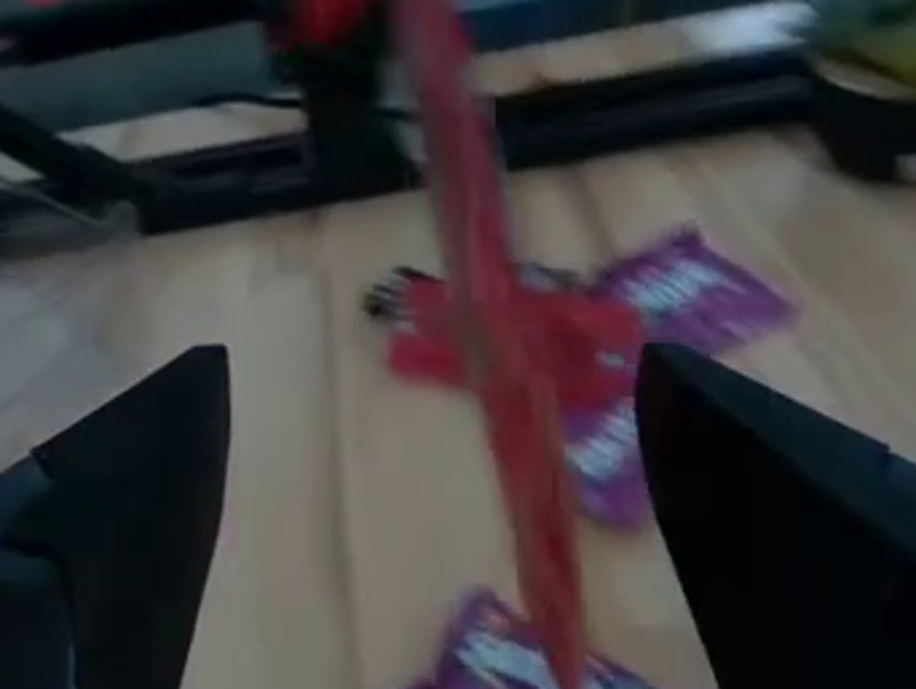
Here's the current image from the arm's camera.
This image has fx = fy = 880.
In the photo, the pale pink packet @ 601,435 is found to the right of the gripper.
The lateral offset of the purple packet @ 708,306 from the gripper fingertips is sixteen centimetres to the right.
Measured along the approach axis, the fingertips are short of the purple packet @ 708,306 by twenty-seven centimetres.
